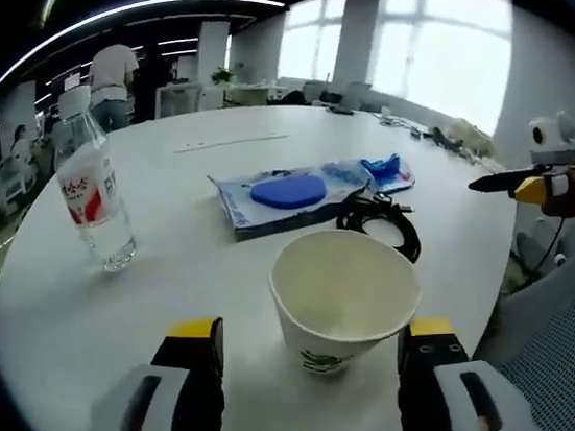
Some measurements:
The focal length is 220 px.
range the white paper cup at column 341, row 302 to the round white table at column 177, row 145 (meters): 0.52
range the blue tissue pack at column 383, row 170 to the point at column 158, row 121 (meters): 0.89
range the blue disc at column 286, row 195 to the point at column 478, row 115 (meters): 2.39
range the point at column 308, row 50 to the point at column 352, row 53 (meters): 1.11
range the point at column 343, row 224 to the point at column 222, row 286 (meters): 0.16
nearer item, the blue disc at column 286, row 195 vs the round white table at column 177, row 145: blue disc
